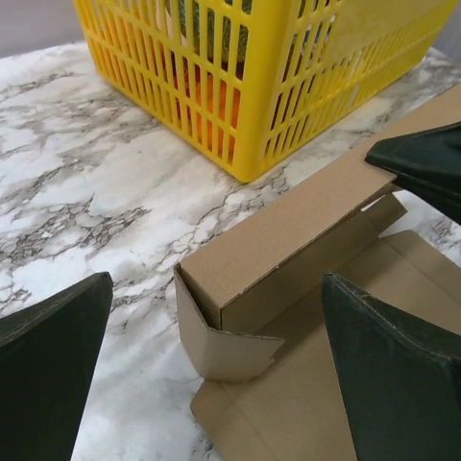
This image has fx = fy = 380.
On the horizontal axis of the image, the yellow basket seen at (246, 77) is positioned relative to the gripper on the right.
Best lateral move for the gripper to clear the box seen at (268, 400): left.
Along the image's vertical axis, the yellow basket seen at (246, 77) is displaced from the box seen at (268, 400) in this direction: up.
